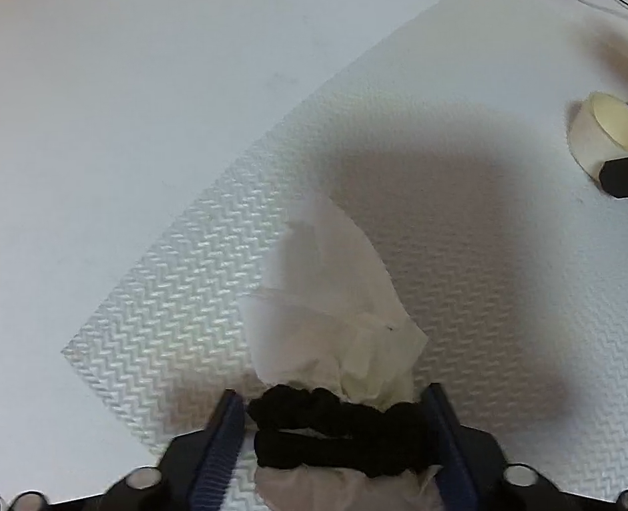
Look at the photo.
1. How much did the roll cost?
Can't tell from the photo.
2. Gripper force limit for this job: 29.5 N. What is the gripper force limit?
The gripper force limit is 29.5 N.
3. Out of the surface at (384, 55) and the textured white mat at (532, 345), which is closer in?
textured white mat at (532, 345)
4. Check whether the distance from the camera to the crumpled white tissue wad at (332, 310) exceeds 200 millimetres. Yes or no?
no
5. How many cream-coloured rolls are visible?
One.
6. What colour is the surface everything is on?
White.
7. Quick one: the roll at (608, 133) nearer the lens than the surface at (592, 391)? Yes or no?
no
